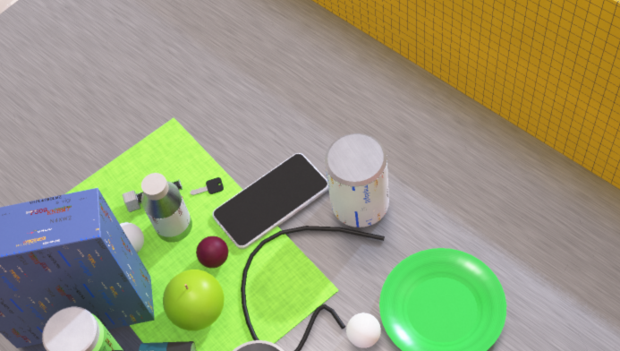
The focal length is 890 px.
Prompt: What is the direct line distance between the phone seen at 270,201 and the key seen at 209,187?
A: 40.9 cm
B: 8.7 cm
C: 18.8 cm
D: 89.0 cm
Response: B

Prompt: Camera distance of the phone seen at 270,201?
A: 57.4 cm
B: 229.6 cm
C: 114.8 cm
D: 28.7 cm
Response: C

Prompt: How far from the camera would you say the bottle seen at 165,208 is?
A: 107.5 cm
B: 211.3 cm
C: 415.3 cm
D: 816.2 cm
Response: A

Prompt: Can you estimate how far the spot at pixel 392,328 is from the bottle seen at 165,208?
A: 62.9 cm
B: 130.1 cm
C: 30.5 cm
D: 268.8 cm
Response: C

